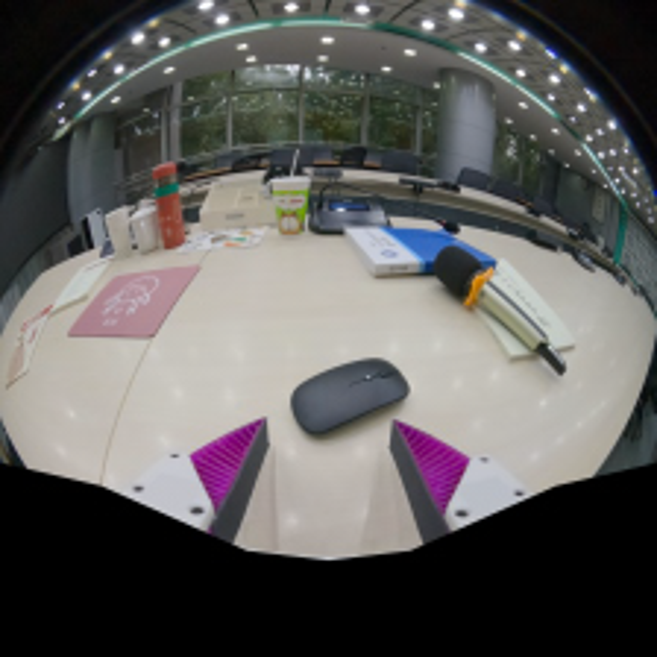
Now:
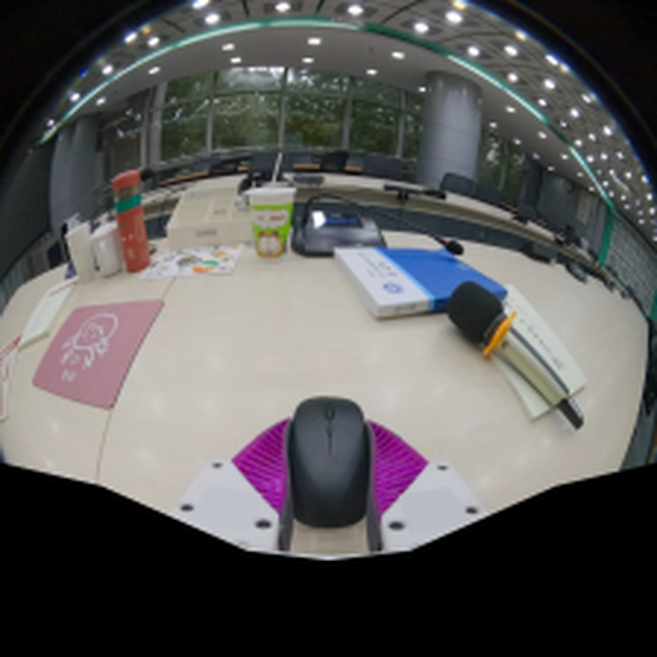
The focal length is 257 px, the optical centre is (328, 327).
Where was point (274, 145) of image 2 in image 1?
[294, 141]
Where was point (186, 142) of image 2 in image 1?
[206, 139]
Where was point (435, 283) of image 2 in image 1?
[428, 252]
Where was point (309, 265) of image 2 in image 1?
[323, 241]
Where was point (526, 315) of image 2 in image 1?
[515, 282]
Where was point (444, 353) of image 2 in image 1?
[430, 303]
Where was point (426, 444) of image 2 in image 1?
[406, 361]
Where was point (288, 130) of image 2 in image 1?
[309, 126]
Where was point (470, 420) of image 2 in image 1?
[448, 350]
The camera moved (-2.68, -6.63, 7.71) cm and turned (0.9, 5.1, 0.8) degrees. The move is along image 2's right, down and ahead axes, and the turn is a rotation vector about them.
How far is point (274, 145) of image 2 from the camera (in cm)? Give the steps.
Match in image 1: (294, 141)
Lens distortion: too large to triangulate
Depth by eye: about 392.3 cm
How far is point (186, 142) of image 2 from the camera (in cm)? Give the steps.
Match in image 1: (206, 139)
Lens distortion: too large to triangulate
Depth by eye: about 322.9 cm
